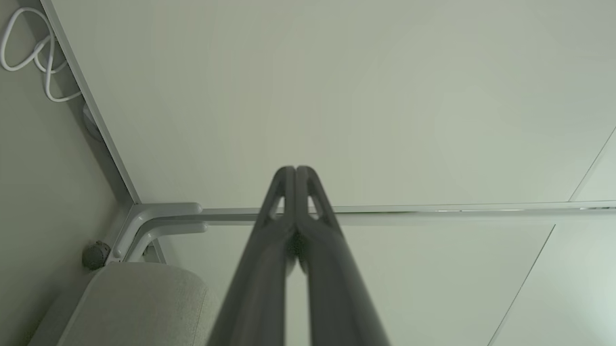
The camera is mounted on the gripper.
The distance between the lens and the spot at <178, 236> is 1.01 meters.
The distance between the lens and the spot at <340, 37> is 0.62 meters.
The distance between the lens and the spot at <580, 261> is 1.01 meters.
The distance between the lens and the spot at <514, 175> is 0.84 meters.
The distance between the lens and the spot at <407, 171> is 0.83 meters.
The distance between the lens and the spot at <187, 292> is 0.65 meters.
